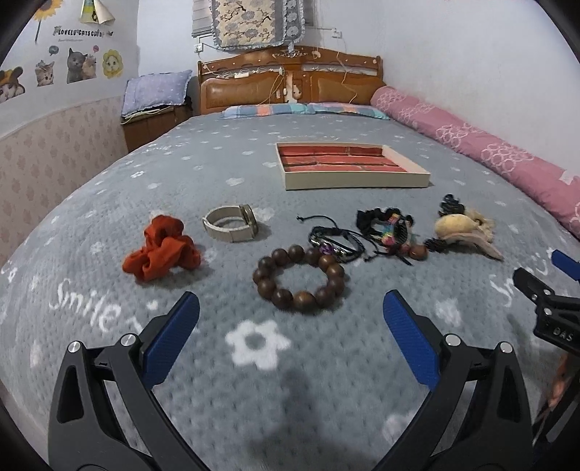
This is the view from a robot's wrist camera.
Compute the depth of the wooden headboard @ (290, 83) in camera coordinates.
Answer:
1.699 m
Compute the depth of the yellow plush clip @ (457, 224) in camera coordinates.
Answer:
0.238 m
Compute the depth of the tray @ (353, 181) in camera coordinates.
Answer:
0.412 m
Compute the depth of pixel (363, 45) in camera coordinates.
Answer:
1.570 m
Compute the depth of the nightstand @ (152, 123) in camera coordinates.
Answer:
1.530 m
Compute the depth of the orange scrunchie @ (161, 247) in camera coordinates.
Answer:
0.209 m
